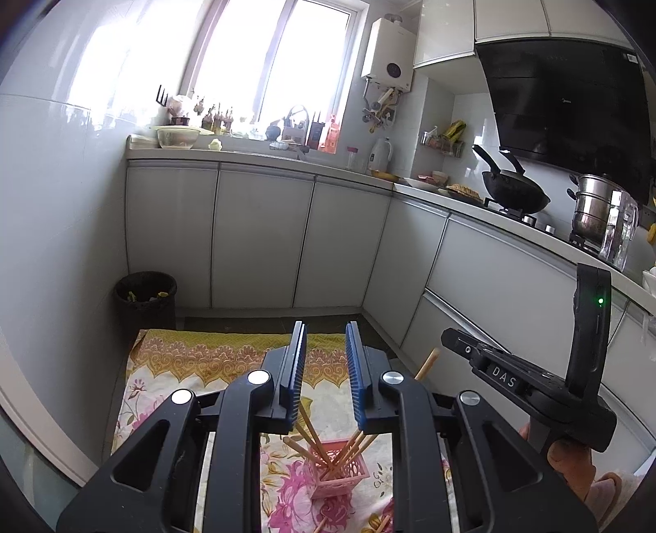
Input: How far from the camera would you say the point at x=285, y=76 is (mm)? Leave out the unit.
Output: 1316
Input: Tell me how far into the scene the pink slotted holder located at x=339, y=472 sits, measured from the camera. I need it in mm. Leave out the unit.
Output: 298
Input: Tell me how far into the scene the wok located at x=515, y=191 sits, measured from the camera. I need it in mm. Leave out the unit.
Output: 741
Input: How far into the scene is the floral cloth located at x=172, y=369, counting from the camera (mm)? Leave out the unit.
Output: 454
